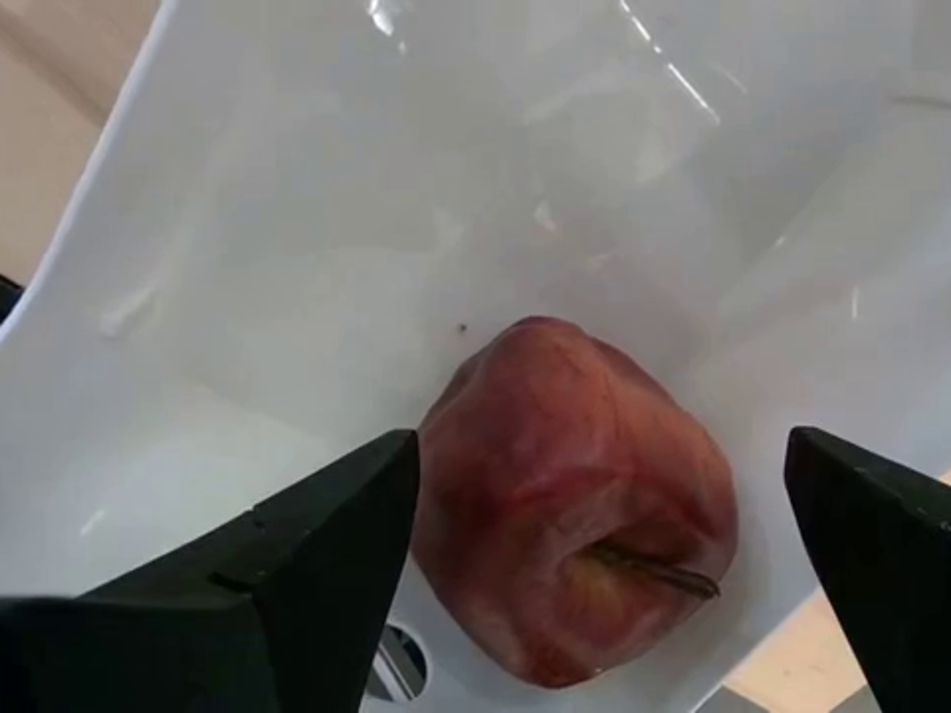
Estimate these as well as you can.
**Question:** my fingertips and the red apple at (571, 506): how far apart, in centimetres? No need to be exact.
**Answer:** 1 cm

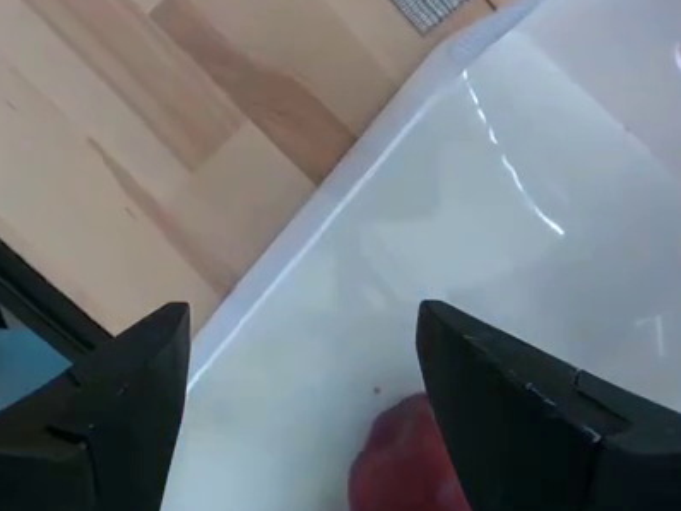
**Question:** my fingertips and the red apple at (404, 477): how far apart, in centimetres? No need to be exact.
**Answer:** 9 cm

